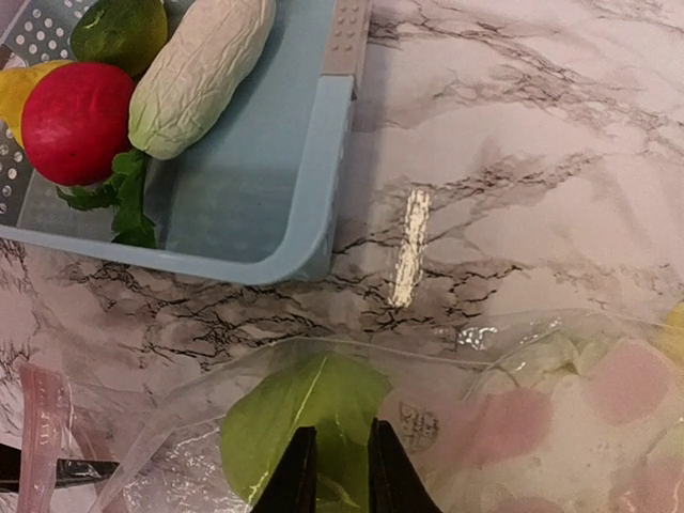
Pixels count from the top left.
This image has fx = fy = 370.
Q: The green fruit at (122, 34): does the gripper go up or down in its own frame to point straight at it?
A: up
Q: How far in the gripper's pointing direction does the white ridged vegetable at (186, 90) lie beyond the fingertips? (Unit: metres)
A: 0.119
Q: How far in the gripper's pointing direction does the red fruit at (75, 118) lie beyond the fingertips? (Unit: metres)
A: 0.106
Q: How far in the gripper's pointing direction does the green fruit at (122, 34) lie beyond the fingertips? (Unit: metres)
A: 0.171
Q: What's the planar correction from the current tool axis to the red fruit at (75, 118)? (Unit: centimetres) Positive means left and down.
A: (13.7, -8.4)
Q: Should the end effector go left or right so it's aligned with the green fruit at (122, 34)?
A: left
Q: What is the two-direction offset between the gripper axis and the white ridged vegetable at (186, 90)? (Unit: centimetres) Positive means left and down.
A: (7.5, -8.8)
